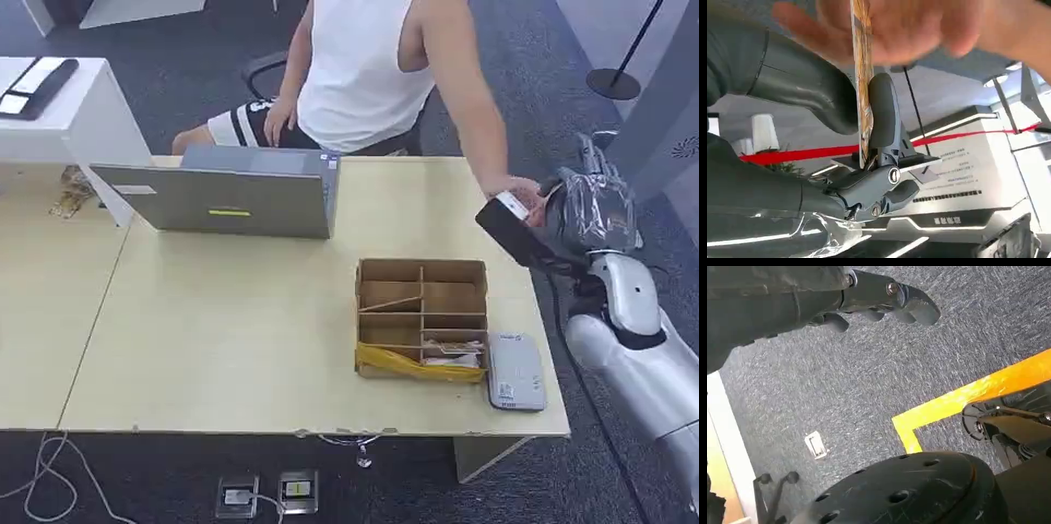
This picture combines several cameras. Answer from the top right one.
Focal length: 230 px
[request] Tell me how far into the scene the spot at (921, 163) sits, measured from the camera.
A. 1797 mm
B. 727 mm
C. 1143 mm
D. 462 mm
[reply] C
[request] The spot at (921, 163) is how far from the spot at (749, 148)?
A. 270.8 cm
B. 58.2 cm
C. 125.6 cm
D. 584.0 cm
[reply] A
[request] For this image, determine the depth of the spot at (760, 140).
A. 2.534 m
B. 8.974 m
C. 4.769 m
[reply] A
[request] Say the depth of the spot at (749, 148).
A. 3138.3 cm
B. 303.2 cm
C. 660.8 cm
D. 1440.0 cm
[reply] B
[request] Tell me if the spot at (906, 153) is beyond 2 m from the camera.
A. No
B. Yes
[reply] A
